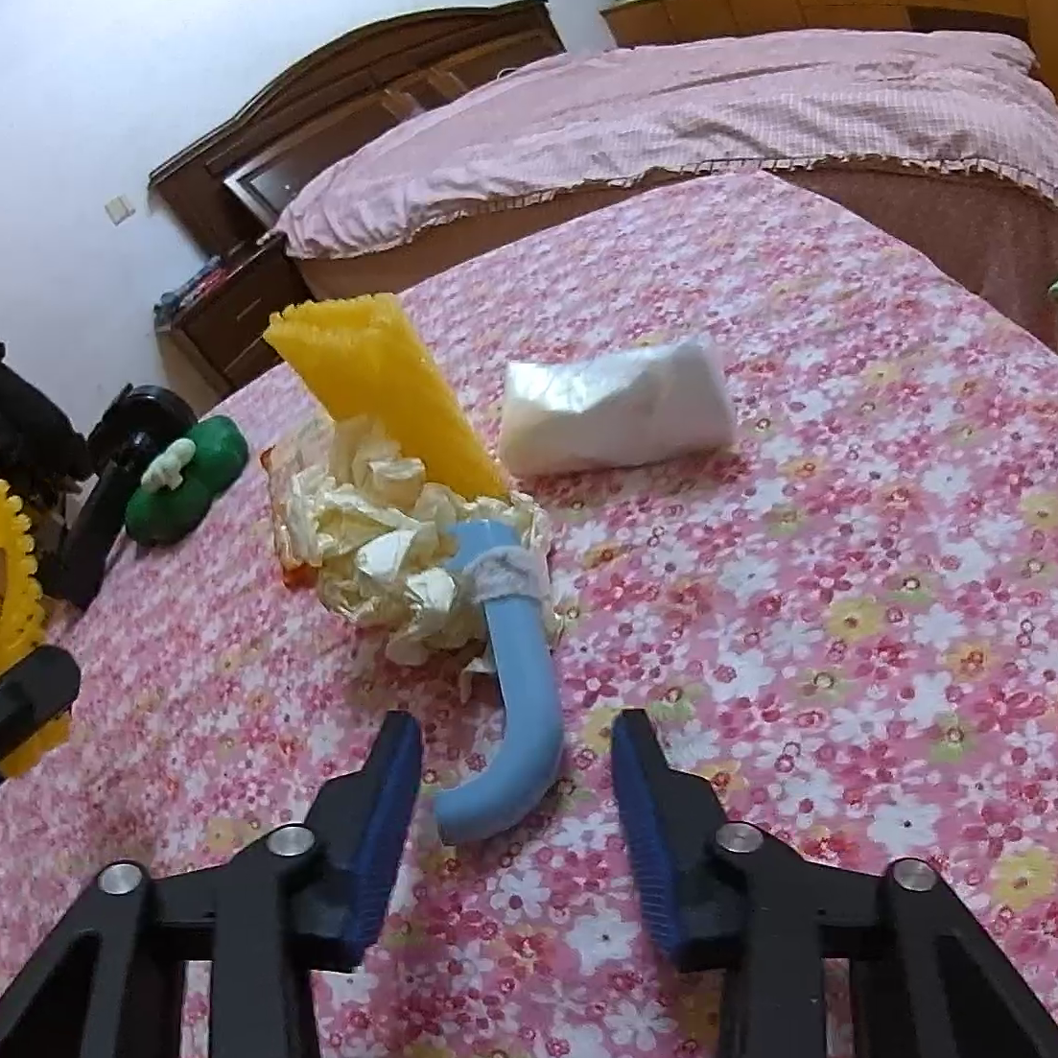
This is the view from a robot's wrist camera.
Is the white plastic packet narrower than 6 cm or not? Answer yes or no.
yes

Going from the white plastic packet at column 612, row 418 to the bent blue tube at column 516, row 716, what are the camera-frame left/right, up/down and forward/back distances? In cm, please. A rough figure will do. Use signs: + is right and down and forward.
-3, +7, -4

